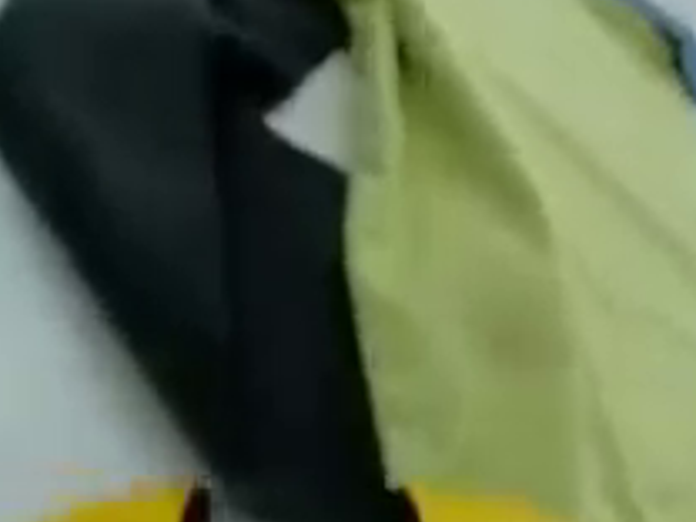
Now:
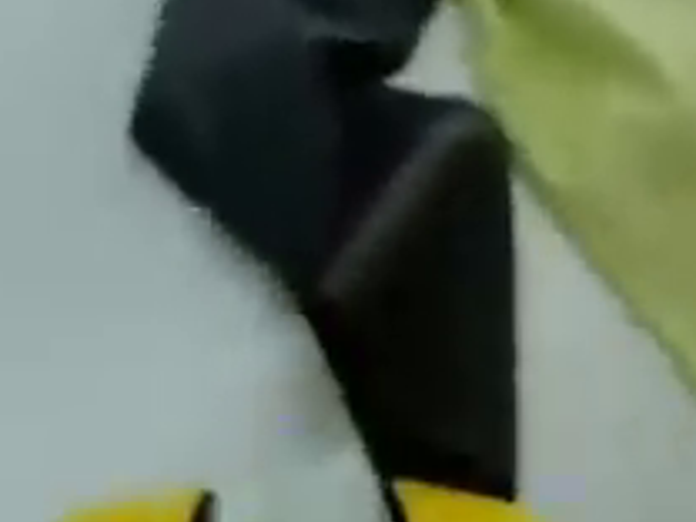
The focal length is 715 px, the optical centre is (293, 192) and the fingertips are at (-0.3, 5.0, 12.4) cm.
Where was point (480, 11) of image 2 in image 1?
[377, 84]
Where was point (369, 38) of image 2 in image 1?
[268, 58]
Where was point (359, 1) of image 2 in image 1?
[261, 16]
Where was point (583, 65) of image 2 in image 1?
[466, 186]
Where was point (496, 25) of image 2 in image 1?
[390, 105]
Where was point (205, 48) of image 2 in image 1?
out of view
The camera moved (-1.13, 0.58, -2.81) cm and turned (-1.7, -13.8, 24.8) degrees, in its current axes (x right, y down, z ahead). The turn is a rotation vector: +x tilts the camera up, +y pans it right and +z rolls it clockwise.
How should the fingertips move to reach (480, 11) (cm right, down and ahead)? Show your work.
Same point in image 1: (377, 84)
Lens distortion: too large to triangulate
Estimated depth ≈ 22.9 cm
Right of the camera ≈ 6.3 cm
Down from the camera ≈ -6.1 cm
From the fingertips = (right, down, depth) - fingertips = (6.3, -6.1, 22.9) - (-0.3, 5.0, 12.4) = (6.6, -11.1, 10.5) cm
If I closed now, would that point be between the fingertips? no
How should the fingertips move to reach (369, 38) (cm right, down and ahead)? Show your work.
Same point in image 1: (268, 58)
Lens distortion: too large to triangulate
Estimated depth ≈ 21.5 cm
Right of the camera = (x - centre x) * depth / focal length = (369 - 293) * 21.5 / 715 = 2.3 cm
Down from the camera = (y - centre y) * depth / focal length = (38 - 192) * 21.5 / 715 = -4.6 cm
From the fingertips = (right, down, depth) - fingertips = (2.3, -4.6, 21.5) - (-0.3, 5.0, 12.4) = (2.6, -9.6, 9.1) cm
If I closed now, would that point be between the fingertips? no
